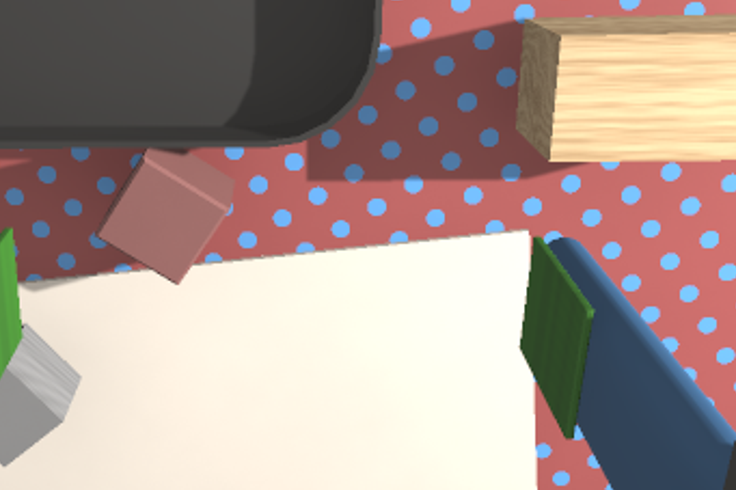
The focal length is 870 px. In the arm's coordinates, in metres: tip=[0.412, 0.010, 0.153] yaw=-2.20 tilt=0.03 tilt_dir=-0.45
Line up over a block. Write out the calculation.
Block: pixel (167, 210)
Where the gripper would land: (274, 115)
Gap right in the image ~ -0.032 m
Gap up in the image ~ -0.024 m
Image right, in the arm's axes = (cos(yaw), sin(yaw)) = (cos(-2.20), sin(-2.20)) = (-0.589, -0.808)
Image up, in the arm's axes = (-sin(yaw), cos(yaw)) = (0.808, -0.589)
Move = gap right * image right + gap up * image up = -0.032 * (-0.589, -0.808) + (-0.024) * (0.808, -0.589) = (-0.001, 0.040) m
New position = tip + move = (0.412, 0.010) + (-0.001, 0.040) = (0.411, 0.050) m
Length of the move = sqrt((-0.001)**2 + 0.040**2) = 0.040 m
Lined up to begin with (within 0.02 m)? 0.040 >= 0.02, so no
